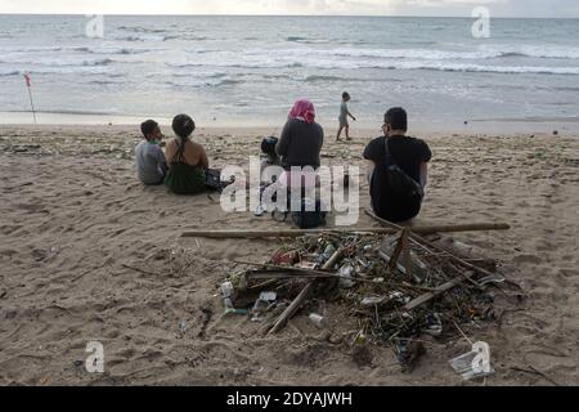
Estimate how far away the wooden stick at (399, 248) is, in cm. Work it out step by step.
Edge pixels: (406, 228), (391, 269)
True size ≈ 34.1 cm
Size in pixels = √((406 - 391)² + (269 - 228)²) = 44 px
Focal length ≈ 490 px
Depth = focal length × true size / size in pixels = 490 × 34.1 / 44 = 379.8 cm
